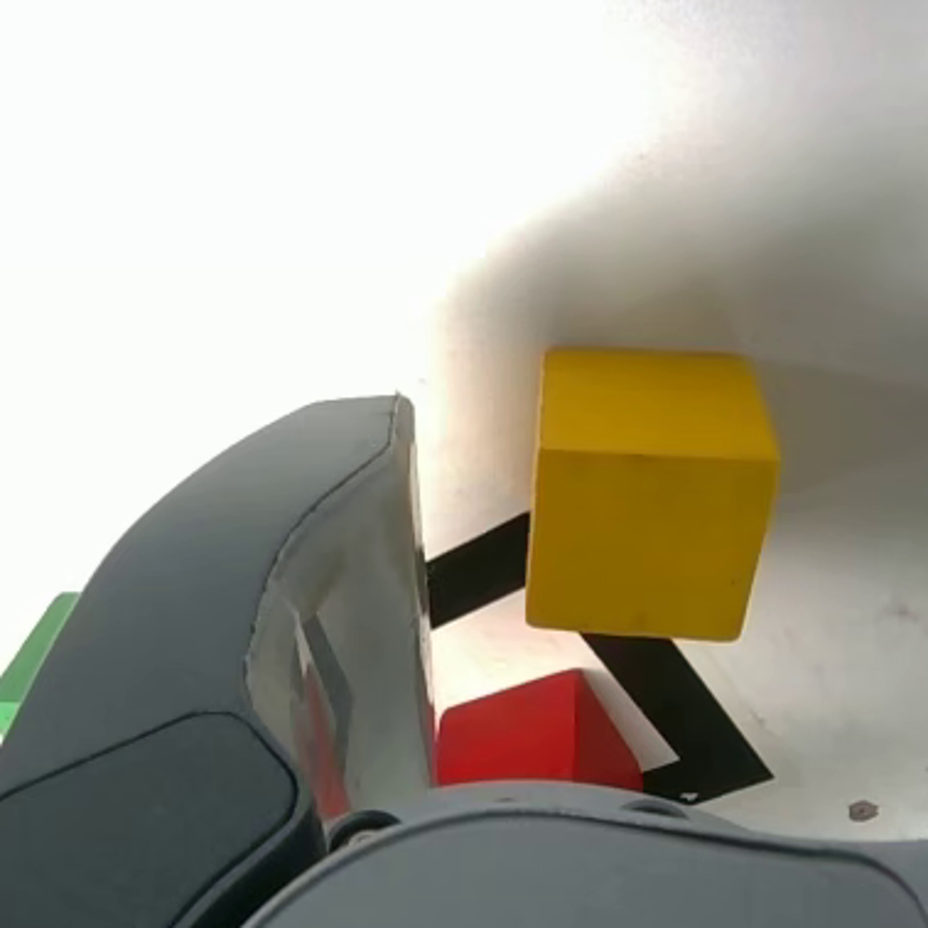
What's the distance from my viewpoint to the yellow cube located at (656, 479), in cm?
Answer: Roughly 16.1 cm
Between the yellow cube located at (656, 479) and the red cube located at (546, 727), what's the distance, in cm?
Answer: Roughly 9.0 cm
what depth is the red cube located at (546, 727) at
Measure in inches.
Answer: Roughly 9.0 in
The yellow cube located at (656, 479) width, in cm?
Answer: Roughly 3.9 cm
